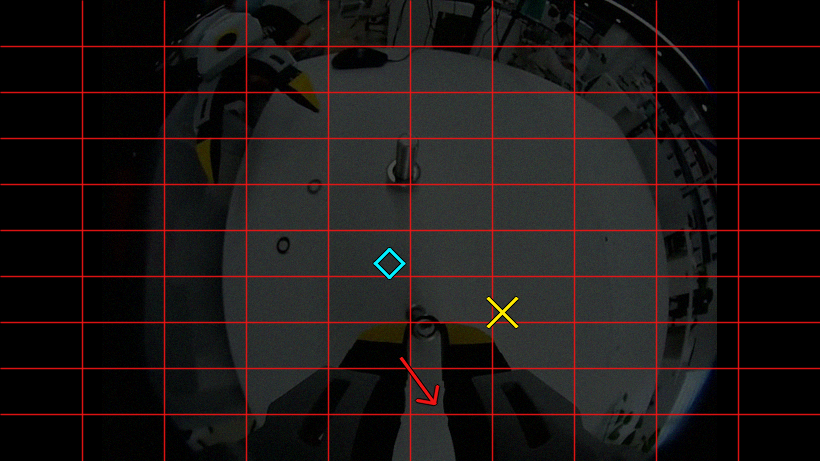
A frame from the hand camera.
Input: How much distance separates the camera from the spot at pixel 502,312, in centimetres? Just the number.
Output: 19.3
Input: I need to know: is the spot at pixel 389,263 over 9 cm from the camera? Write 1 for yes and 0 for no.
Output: 1
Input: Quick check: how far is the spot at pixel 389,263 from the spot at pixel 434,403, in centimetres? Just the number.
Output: 16.0
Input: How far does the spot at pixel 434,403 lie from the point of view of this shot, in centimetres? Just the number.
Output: 15.8
